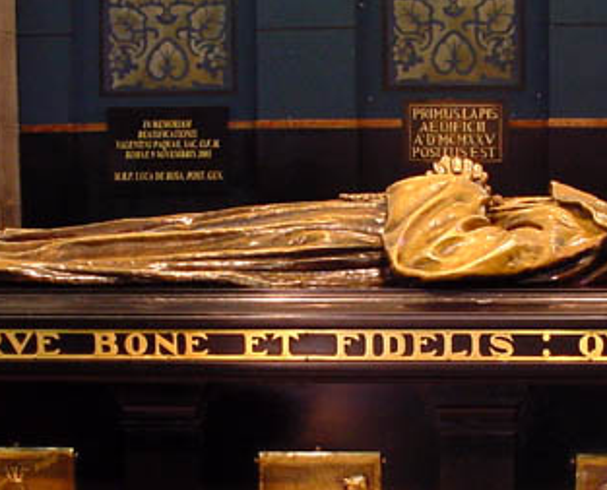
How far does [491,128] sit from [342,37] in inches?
30.6

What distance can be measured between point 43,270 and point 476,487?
40.1 inches

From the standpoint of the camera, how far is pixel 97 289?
3.19 metres

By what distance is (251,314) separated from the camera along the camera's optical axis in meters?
2.96

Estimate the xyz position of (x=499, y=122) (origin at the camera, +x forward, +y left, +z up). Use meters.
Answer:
(6.80, -0.87, 0.54)

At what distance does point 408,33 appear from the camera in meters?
6.84

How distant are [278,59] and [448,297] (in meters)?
3.96

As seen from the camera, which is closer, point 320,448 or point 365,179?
point 320,448

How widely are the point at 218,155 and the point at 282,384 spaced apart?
4.01m

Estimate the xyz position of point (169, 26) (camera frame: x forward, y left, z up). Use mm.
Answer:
(7002, 610, 999)

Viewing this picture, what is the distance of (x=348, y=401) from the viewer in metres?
3.03

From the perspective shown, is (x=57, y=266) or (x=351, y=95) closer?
(x=57, y=266)

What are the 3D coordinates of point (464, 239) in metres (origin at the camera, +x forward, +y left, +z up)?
(3.16, -0.33, 0.01)

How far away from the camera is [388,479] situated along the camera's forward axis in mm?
3032

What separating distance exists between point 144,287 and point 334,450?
532 millimetres

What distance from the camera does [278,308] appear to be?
298 cm

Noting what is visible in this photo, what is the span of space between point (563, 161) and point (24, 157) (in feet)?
8.09

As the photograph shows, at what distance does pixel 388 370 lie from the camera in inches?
115

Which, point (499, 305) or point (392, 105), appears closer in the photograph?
point (499, 305)

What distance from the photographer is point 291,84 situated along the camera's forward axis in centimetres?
682

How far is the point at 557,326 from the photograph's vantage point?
288cm
